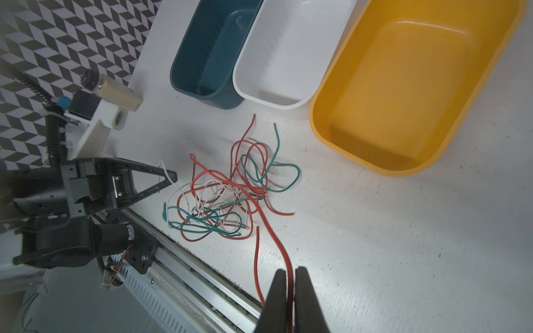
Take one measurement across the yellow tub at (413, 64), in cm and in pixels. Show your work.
Physical span ≈ 16.1 cm
Opposite edges: (351, 29), (474, 100)
Span in the image = √((474 - 351)² + (100 - 29)²) = 142 px
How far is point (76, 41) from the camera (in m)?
0.495
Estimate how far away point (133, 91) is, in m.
0.576
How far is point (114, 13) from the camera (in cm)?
53.7
